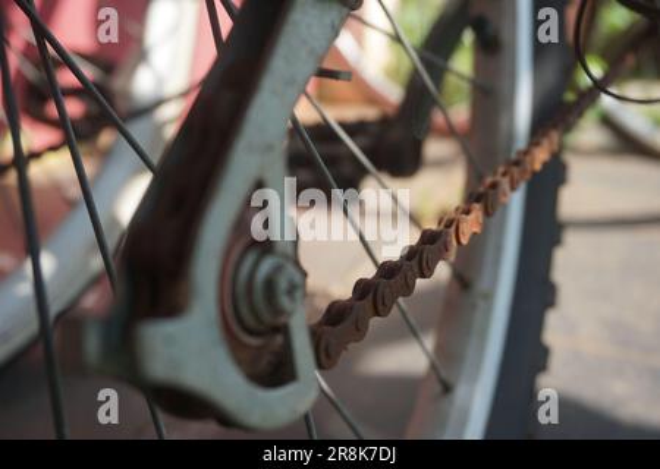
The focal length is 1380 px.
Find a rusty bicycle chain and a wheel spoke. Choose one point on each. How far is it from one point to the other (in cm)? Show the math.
Rusty bicycle chain: at (448, 233), depth ≈ 57.2 cm
Wheel spoke: at (77, 159), depth ≈ 54.0 cm
Difference in the image plane ≈ 15.0 cm
Depth difference = 57.2 - 54.0 = 3.2 cm
Total distance = √(difference in the image plane² + depth difference²) = √(15.0² + 3.2²) = 15.3 cm
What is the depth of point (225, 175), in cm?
43.8
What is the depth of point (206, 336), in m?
0.435
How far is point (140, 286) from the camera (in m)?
0.438
